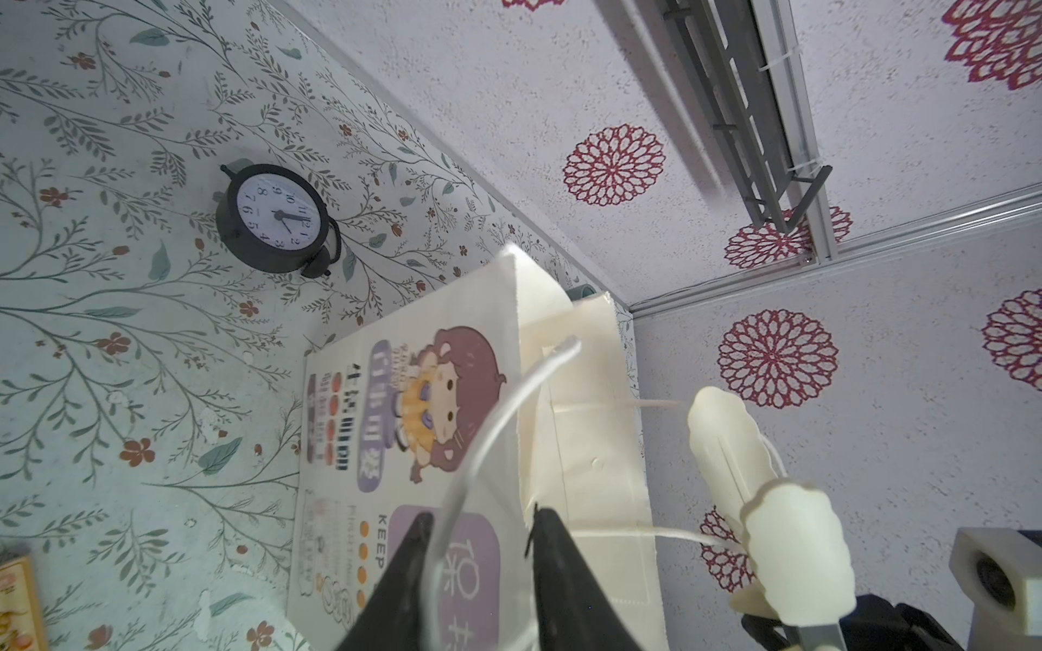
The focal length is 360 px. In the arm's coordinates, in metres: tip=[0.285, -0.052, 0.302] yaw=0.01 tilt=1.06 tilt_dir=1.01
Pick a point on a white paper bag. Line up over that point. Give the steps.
White paper bag: at (403, 387)
Going straight down, the gripper lands at: (229, 492)
Error right in the image: about 0.048 m
Error up in the image: about 0.061 m
Image right, in the arm's axes = (cos(yaw), sin(yaw)) = (cos(0.01), sin(0.01)) = (1.000, 0.010)
Image up, in the arm's axes = (-sin(yaw), cos(yaw)) = (-0.010, 1.000)
Move = error right * image right + error up * image up = 0.048 * (1.000, 0.010) + 0.061 * (-0.010, 1.000) = (0.047, 0.061) m
New position = tip + move = (0.285, -0.052) + (0.047, 0.061) = (0.332, 0.009) m
Length of the move = sqrt(0.047^2 + 0.061^2) = 0.077 m
Already lined up (within 0.02 m)? 0.077 >= 0.02, so no
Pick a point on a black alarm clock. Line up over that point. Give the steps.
Black alarm clock: at (277, 222)
Going straight down, the gripper lands at: (229, 492)
Error right in the image: about -0.014 m (measured parallel to the ground, though from here the point appears right of the landing spot)
Error up in the image: about 0.218 m
Image right, in the arm's axes = (cos(yaw), sin(yaw)) = (cos(0.01), sin(0.01)) = (1.000, 0.010)
Image up, in the arm's axes = (-sin(yaw), cos(yaw)) = (-0.010, 1.000)
Move = error right * image right + error up * image up = -0.014 * (1.000, 0.010) + 0.218 * (-0.010, 1.000) = (-0.016, 0.218) m
New position = tip + move = (0.285, -0.052) + (-0.016, 0.218) = (0.269, 0.166) m
Length of the move = sqrt((-0.016)^2 + 0.218^2) = 0.219 m
Already lined up (within 0.02 m)? 0.219 >= 0.02, so no
